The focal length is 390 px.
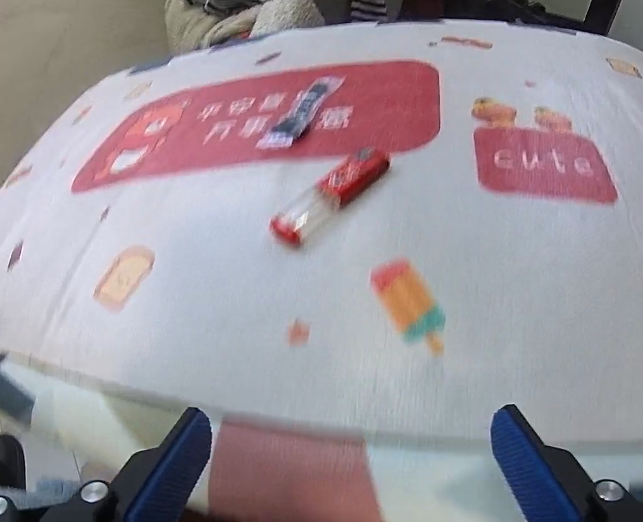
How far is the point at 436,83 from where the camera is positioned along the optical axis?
1.032ft

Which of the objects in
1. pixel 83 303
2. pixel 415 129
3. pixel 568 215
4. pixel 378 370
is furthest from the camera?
pixel 415 129

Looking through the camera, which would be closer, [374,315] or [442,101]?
[374,315]

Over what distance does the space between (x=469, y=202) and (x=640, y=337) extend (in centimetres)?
12.1

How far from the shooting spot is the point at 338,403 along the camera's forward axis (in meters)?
0.156

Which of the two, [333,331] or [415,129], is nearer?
[333,331]

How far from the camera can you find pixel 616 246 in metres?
0.169

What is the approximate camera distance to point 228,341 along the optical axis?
19.0 centimetres

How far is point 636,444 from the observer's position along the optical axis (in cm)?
10.8

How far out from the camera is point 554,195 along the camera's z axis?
0.202m

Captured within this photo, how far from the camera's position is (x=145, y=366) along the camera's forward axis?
19.2 cm

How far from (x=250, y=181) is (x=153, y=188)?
0.096 meters

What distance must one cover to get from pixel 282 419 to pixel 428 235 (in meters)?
0.119

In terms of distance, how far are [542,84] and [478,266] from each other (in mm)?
237

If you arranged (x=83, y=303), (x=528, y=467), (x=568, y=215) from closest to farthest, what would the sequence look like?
(x=528, y=467), (x=568, y=215), (x=83, y=303)

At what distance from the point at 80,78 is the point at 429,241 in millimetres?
1212

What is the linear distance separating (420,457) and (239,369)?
9.3cm

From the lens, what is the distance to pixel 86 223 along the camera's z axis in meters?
0.304

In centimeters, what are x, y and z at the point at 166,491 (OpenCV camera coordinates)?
(-3.8, 5.3, 7.5)

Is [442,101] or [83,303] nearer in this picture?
[83,303]

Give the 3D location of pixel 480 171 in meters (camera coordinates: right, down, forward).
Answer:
(0.098, -0.058, 0.227)

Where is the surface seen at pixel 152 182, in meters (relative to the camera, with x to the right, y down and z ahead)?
(-0.146, -0.070, 0.310)

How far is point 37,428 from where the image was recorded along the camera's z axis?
0.641 feet
